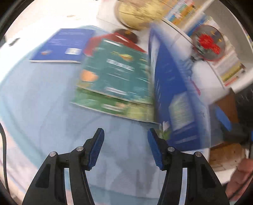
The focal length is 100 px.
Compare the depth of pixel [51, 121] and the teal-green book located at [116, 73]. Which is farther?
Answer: the teal-green book located at [116, 73]
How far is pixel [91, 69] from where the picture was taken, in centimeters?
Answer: about 20.8 cm
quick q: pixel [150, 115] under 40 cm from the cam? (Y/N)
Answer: Y
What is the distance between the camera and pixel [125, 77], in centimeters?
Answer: about 23.7 cm
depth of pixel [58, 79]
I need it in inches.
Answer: about 6.8 in
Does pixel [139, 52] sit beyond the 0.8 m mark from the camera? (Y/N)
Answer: N
